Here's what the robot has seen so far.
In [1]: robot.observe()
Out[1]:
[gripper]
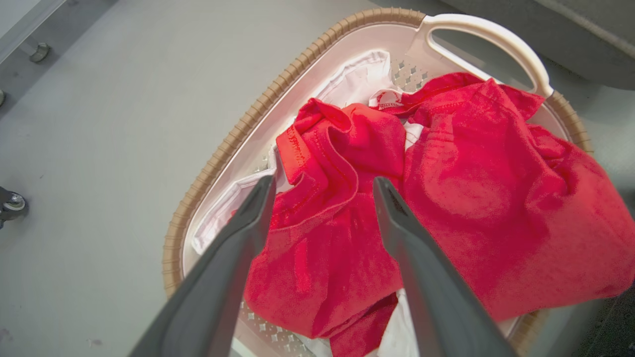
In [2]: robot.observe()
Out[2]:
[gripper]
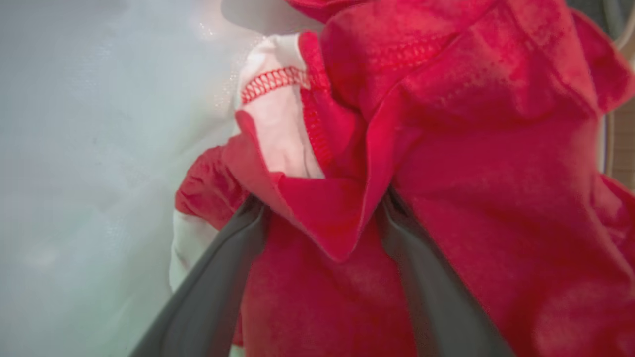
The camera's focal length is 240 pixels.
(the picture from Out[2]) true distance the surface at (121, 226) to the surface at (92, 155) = 0.035 m
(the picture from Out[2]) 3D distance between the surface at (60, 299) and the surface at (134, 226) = 0.042 m
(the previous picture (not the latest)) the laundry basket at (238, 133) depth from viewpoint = 0.177 m
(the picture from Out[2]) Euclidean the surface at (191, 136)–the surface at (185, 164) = 0.014 m
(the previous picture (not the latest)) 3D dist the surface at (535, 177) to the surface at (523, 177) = 0.007 m
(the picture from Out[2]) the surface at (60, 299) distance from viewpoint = 0.097 m
